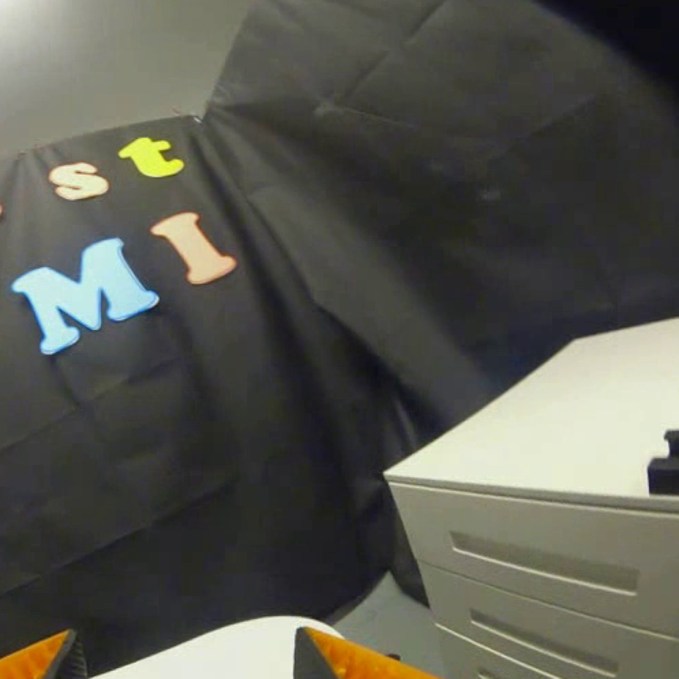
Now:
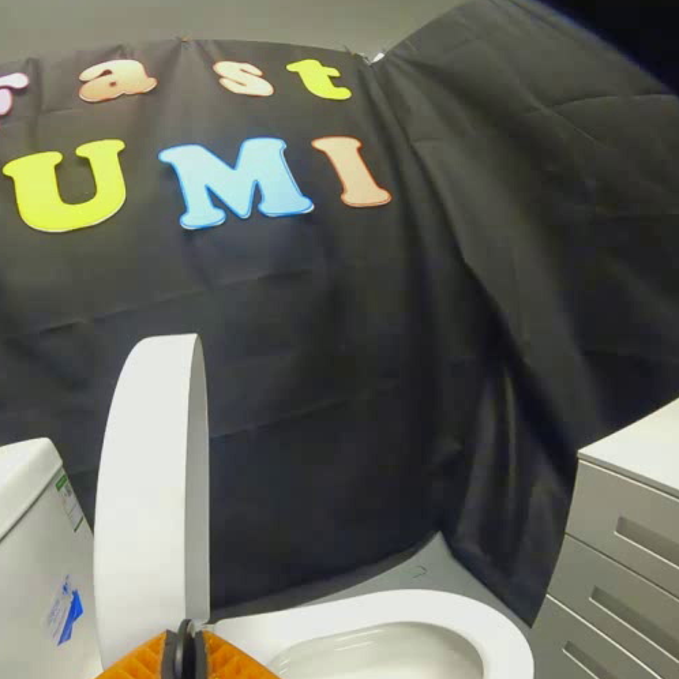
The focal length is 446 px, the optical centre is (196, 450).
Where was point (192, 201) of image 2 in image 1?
[48, 325]
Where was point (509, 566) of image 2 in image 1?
hidden
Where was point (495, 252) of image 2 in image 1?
[342, 284]
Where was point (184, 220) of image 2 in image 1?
[44, 346]
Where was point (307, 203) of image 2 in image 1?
[152, 297]
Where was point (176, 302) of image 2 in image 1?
[53, 426]
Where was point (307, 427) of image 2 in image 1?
[207, 509]
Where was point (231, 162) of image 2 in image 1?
[75, 277]
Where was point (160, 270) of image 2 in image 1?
[33, 399]
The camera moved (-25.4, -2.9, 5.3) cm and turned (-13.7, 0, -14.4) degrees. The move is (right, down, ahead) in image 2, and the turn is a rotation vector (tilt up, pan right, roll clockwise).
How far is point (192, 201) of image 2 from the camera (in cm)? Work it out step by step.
In image 1: (48, 325)
Lens distortion: too large to triangulate
Depth: about 93.0 cm
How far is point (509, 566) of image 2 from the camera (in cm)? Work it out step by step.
In image 1: hidden, so can't triangulate
Depth: about 91.3 cm
